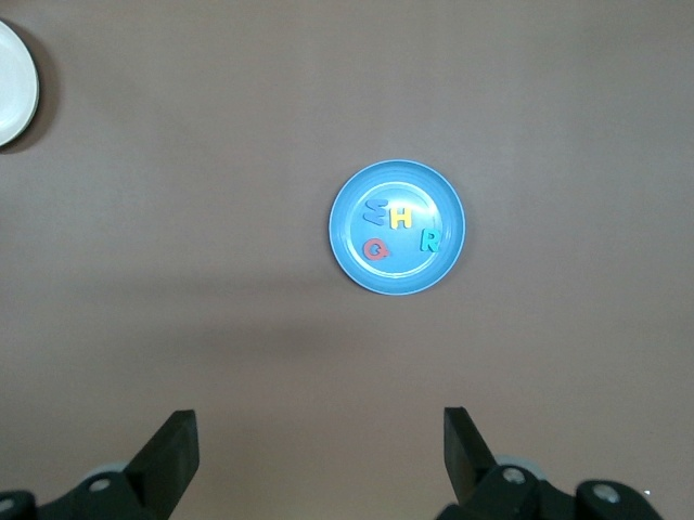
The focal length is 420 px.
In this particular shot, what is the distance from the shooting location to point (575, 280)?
63.6 cm

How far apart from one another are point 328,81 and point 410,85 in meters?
0.122

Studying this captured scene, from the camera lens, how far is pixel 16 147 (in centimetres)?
63.9

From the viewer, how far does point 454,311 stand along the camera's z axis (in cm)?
64.5

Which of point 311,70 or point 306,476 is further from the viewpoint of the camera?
point 306,476

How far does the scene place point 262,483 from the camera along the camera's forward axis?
678 millimetres

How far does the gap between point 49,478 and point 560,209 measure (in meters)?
0.924

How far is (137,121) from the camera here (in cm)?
63.0

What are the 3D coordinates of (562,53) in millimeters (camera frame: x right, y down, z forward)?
(310, -304, 606)

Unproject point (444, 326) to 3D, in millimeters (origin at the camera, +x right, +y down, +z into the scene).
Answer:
(146, 100, 647)

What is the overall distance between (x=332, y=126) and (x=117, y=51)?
13.41 inches

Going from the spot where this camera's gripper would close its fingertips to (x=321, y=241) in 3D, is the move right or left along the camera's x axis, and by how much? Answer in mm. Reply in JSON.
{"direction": "left", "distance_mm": 31}

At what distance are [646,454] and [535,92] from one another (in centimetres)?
59.0

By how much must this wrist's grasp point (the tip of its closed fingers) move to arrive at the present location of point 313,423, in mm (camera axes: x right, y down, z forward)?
(-45, 197, 503)

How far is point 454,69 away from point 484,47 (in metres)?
0.053

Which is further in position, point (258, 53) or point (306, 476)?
point (306, 476)

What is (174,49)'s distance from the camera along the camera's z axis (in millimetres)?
619

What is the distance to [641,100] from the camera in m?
0.609

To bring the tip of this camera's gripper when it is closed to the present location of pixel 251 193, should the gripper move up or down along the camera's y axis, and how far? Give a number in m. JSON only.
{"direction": "up", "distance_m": 0.163}

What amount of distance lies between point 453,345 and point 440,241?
0.164 metres

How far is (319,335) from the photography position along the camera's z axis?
2.144ft

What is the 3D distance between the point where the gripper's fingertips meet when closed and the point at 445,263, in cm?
48.3

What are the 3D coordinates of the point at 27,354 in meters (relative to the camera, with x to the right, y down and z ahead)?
(-0.518, 0.150, 0.669)

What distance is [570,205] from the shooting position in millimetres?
626

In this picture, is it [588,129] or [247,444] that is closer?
[588,129]
